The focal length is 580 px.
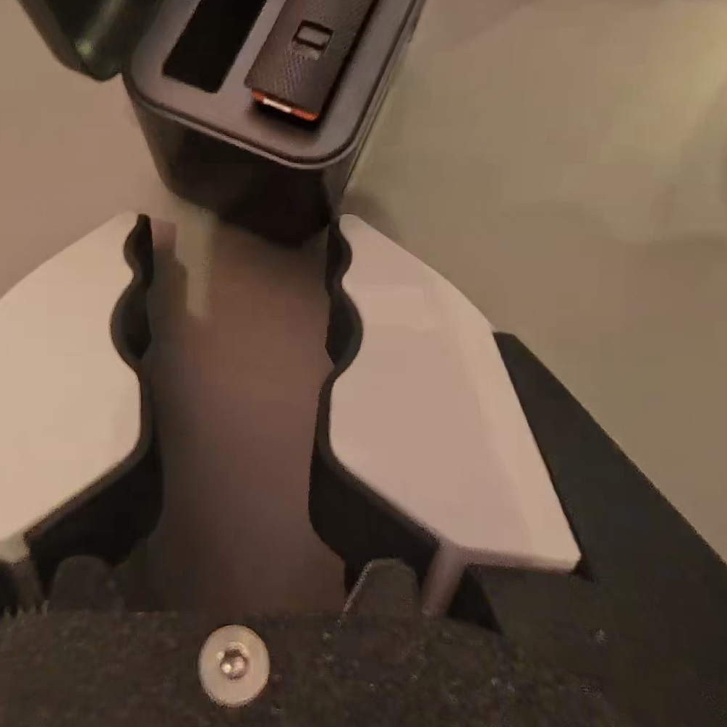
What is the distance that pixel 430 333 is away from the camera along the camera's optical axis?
0.317 ft

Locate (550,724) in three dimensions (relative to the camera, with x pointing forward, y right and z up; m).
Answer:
(0.056, 0.013, -0.027)

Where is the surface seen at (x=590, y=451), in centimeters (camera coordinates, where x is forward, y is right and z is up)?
(8.4, 2.7, -1.0)

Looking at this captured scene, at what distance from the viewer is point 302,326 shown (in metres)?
0.15

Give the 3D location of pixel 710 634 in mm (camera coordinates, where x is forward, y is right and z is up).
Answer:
(69, 31, -24)

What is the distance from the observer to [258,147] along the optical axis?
96mm

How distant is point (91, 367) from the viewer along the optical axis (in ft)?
0.26

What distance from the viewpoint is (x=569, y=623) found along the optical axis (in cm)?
6.7

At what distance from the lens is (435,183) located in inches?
6.15

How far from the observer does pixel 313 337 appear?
0.479 feet

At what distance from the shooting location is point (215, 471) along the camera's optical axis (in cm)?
13.8

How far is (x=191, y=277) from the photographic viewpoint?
14.1cm
